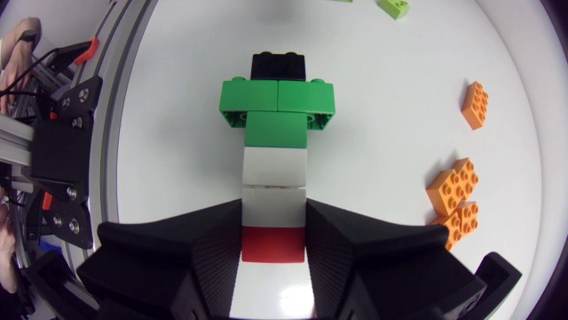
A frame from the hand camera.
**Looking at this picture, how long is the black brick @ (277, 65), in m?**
0.033 m.

